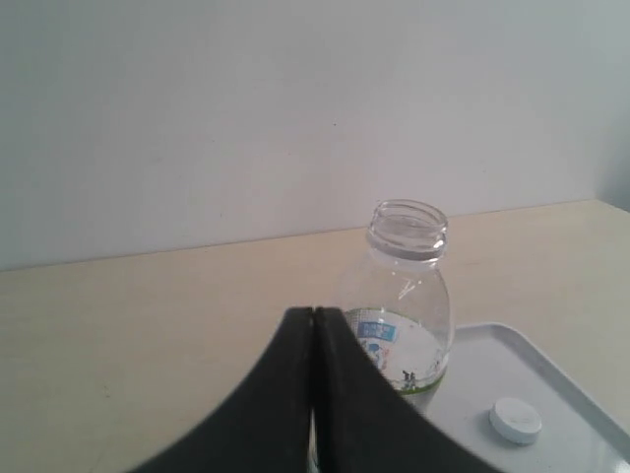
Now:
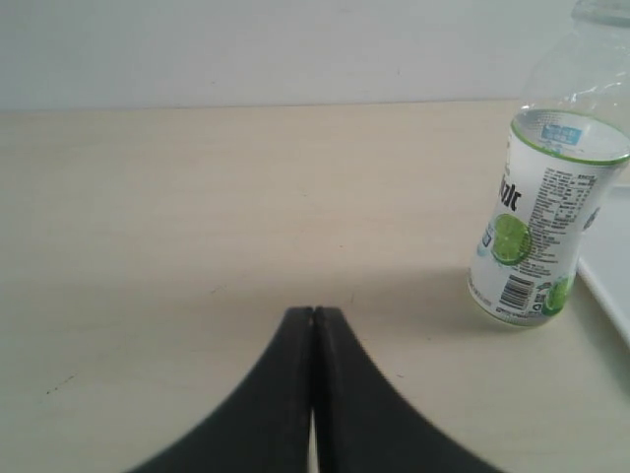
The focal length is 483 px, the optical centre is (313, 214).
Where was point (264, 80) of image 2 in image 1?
[57, 236]
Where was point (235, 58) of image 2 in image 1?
[16, 216]
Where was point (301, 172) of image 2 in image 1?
[102, 359]
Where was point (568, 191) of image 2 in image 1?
hidden
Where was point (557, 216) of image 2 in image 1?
hidden
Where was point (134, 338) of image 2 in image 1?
out of view
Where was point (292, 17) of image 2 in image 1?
[88, 169]
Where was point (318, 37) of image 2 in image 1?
[122, 188]
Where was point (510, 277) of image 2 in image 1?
out of view
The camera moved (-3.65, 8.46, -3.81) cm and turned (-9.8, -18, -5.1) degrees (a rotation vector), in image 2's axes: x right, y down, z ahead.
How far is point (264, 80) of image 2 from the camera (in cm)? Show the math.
In image 1: (57, 236)
Lens distortion: small
Corrected for the turn = (57, 236) rotated by (9.8, 18, 5.1) degrees = (230, 140)
Shift in y = 140 - 80 = 60 px
Pixels from centre = 140 - 214 = -74 px
Depth = (focal length × move down - pixels from centre × move ahead) / shift = (483 × 8.46 - (-74) × (-3.81)) / 60 = (4086.18 - 281.94) / 60 = 3804.24 / 60 = 63.4 cm
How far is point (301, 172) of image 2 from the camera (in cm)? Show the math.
In image 1: (102, 359)
Lens distortion: small
Corrected for the turn = (102, 359) rotated by (9.8, 18, 5.1) degrees = (262, 253)
Shift in y = 253 - 172 = 81 px
Pixels from centre = 253 - 214 = 39 px
Depth = (focal length × move down - pixels from centre × move ahead) / shift = (483 × 8.46 - 39 × (-3.81)) / 81 = (4086.18 - (-148.59)) / 81 = 4234.77 / 81 = 52.3 cm
